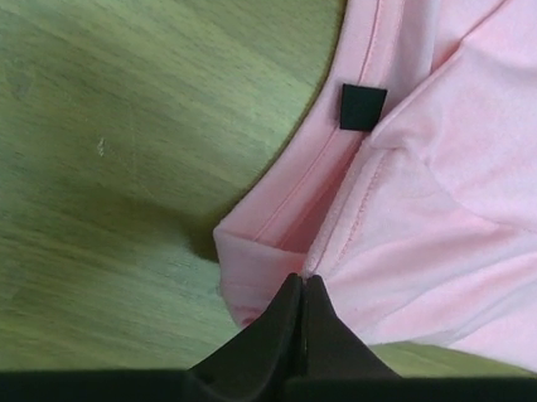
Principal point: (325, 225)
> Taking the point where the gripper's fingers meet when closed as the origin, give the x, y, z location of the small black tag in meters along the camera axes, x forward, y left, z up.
0.025, -0.019, 0.059
